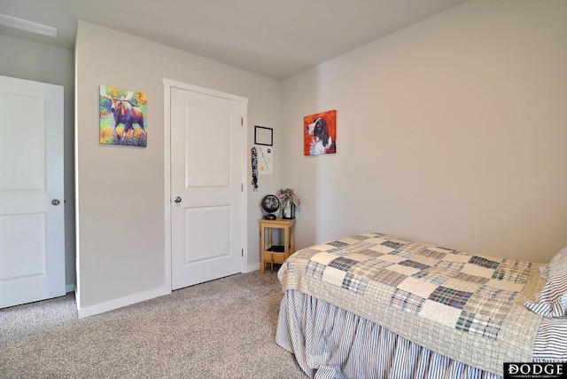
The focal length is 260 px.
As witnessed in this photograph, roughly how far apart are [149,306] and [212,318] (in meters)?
0.65

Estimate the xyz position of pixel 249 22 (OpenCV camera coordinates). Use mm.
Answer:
(-283, -1380, 2150)

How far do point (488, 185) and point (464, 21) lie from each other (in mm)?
1204

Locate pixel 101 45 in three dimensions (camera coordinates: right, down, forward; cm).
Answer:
(-154, -121, 220)

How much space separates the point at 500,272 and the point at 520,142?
0.88 metres

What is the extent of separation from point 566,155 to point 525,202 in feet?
1.11

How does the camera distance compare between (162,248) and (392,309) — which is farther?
(162,248)

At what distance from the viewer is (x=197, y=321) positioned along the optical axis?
2.06 m

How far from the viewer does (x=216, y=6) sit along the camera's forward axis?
76.6 inches

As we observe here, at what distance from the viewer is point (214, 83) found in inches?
113

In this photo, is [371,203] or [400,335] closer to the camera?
[400,335]

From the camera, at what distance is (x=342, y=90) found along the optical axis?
2.73m

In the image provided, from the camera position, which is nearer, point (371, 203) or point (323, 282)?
point (323, 282)

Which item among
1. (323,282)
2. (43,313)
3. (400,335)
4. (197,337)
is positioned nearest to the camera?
(400,335)

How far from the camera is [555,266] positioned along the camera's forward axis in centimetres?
120

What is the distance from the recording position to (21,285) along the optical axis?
2.35 metres

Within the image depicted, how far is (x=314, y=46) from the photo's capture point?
254 centimetres

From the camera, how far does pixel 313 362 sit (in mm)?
1502

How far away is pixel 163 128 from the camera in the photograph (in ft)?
8.33

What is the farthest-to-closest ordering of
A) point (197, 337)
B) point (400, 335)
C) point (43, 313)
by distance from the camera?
point (43, 313)
point (197, 337)
point (400, 335)

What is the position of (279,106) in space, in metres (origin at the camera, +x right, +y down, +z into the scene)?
(-0.05, -1.11, 3.45)

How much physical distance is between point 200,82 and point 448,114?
2.36 m

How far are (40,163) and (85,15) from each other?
4.56 feet
